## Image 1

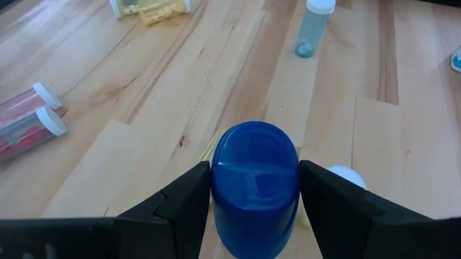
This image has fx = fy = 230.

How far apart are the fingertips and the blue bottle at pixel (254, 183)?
1.7 cm
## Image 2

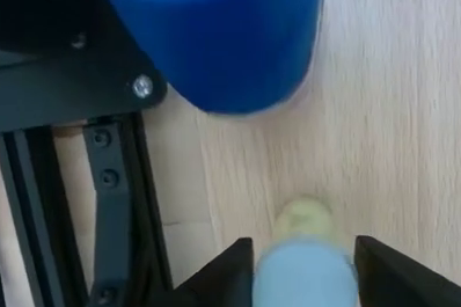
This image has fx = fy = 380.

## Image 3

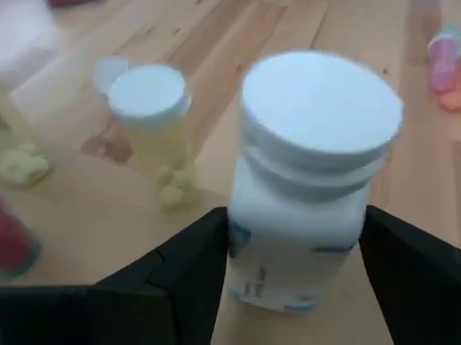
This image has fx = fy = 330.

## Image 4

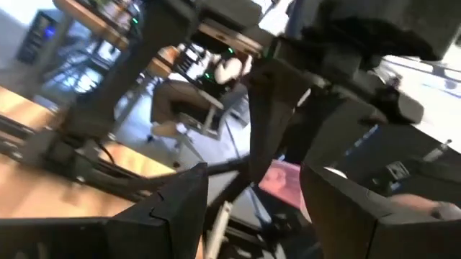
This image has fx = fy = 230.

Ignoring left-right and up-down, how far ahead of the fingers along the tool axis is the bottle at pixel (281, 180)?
3.1 cm
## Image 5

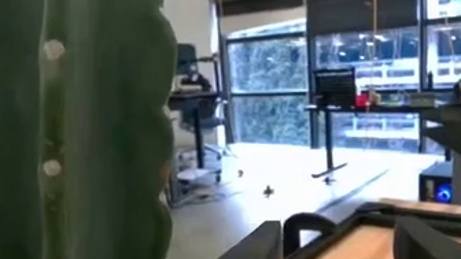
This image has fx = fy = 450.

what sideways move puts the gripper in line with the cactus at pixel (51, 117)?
left 7.6 cm
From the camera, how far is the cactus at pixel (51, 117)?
12.0 cm
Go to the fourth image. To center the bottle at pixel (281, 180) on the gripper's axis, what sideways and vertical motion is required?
right 2.0 cm, down 2.3 cm
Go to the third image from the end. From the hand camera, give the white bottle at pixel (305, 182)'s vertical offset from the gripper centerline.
up 2.6 cm
